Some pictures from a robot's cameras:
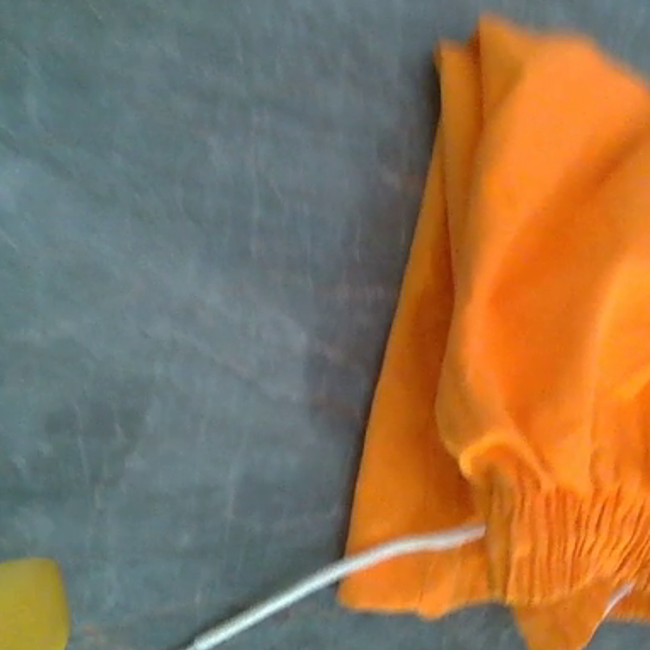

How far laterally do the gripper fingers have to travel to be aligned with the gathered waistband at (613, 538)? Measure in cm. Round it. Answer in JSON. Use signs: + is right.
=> {"right_cm": 9}
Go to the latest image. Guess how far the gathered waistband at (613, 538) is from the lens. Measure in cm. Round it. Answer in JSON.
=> {"estimate_cm": 26}
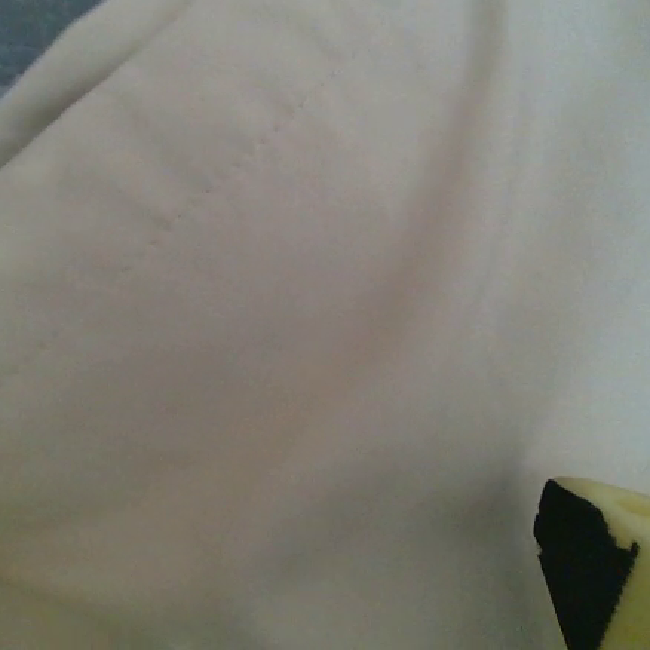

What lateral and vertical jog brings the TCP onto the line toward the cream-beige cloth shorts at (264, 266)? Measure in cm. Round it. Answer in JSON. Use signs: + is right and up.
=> {"right_cm": 0, "up_cm": 3}
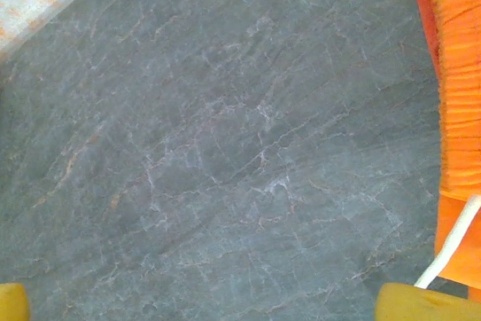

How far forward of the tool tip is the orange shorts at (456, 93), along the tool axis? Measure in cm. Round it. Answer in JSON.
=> {"estimate_cm": 9}
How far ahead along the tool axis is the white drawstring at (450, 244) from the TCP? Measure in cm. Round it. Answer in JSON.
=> {"estimate_cm": 7}
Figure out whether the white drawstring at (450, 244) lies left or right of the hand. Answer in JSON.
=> {"estimate": "right"}
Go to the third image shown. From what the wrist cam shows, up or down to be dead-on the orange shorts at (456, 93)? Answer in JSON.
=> {"estimate": "up"}
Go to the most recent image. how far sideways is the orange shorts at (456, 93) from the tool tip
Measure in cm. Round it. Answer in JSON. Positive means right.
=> {"right_cm": 12}
